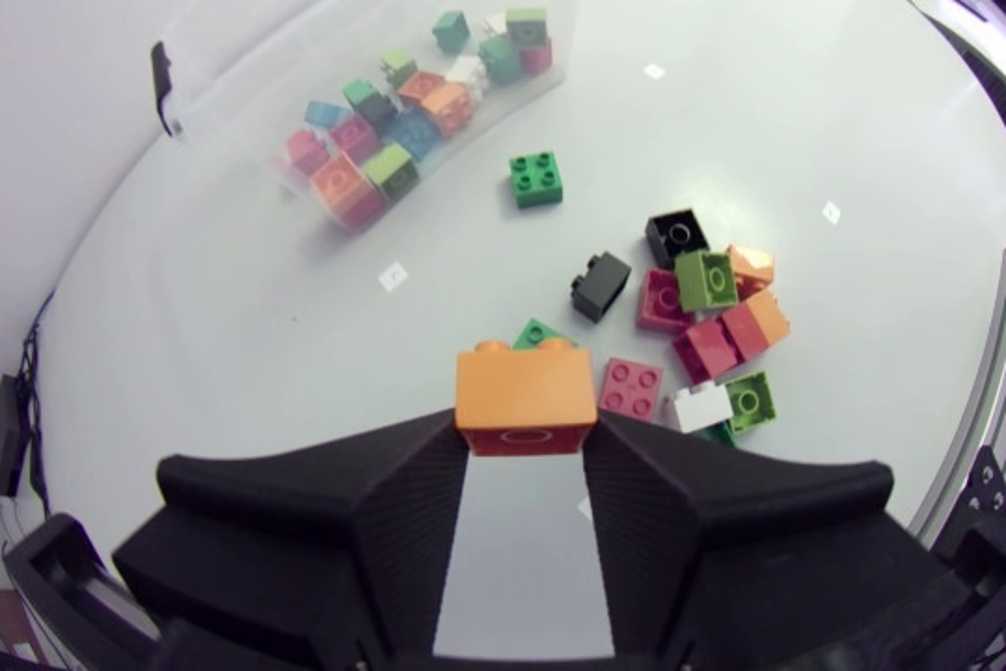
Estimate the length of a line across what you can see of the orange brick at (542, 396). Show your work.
Actual size: about 3.2 cm
Edges: (456, 401), (593, 394)
Apparent size = sqrt((593 - 456)^2 + (401 - 394)^2) = 137 px
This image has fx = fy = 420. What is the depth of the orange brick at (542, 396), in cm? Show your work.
Depth = focal length * actual size / apparent size = 420 * 3.2 / 137 = 9.8 cm
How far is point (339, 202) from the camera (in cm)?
25.2
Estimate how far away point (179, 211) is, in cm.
33.3
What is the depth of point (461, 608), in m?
0.211
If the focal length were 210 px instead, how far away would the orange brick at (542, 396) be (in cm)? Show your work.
Depth = focal length * actual size / apparent size = 210 * 3.2 / 137 = 4.9 cm
